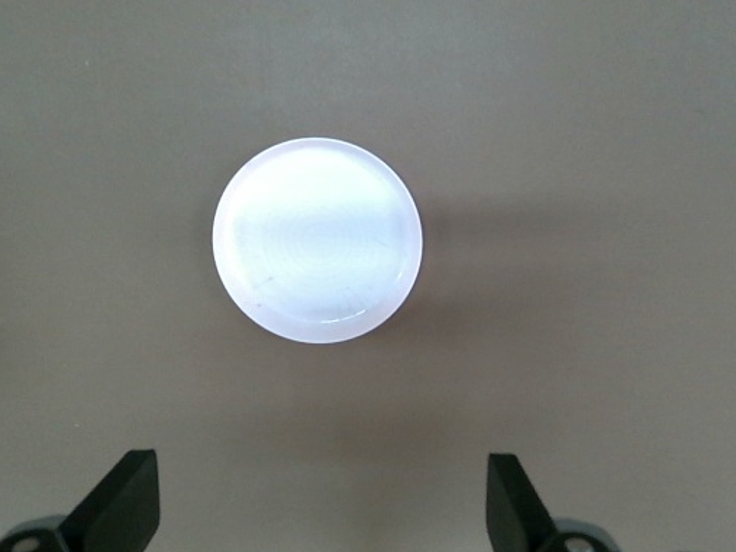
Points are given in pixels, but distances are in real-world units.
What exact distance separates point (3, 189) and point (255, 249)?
237mm

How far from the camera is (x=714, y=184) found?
1.613 ft

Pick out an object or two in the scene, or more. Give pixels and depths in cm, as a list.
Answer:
- pale pink plate [316,238]: 50.9 cm

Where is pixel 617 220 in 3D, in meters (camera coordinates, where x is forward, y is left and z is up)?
(0.502, -0.224, 0.049)

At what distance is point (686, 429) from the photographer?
0.55 meters

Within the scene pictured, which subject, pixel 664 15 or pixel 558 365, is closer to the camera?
pixel 664 15

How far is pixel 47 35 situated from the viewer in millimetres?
470

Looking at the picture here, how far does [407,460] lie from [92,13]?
501 mm

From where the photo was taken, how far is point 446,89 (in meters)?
0.47

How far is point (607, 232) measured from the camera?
50.4 centimetres

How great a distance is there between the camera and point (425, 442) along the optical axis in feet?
1.84

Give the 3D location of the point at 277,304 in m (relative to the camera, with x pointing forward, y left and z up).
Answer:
(0.525, 0.085, -0.027)

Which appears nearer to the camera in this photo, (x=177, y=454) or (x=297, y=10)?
(x=297, y=10)

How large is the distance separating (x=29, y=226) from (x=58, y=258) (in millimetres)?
38

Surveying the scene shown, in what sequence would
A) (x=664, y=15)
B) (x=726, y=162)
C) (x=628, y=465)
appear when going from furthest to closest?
1. (x=628, y=465)
2. (x=726, y=162)
3. (x=664, y=15)

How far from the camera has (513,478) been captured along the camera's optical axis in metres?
0.13

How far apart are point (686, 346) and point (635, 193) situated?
0.521 feet

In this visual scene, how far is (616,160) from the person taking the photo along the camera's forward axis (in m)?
0.49
